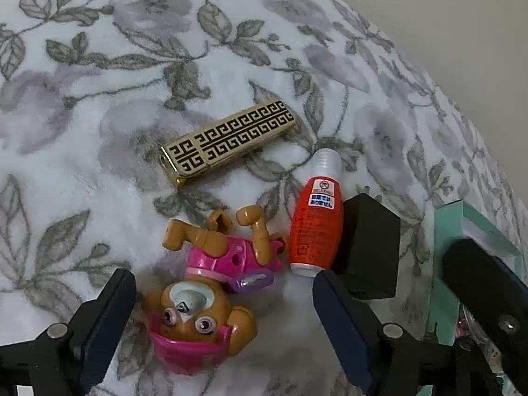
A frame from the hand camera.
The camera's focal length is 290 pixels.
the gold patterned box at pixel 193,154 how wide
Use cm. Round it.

approx. 2 centimeters

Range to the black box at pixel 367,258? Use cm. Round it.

approx. 13 centimeters

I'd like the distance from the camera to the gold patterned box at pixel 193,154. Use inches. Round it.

approx. 5 inches

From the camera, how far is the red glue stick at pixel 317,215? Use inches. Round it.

approx. 6 inches

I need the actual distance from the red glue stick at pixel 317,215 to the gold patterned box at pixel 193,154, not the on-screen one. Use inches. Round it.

approx. 3 inches

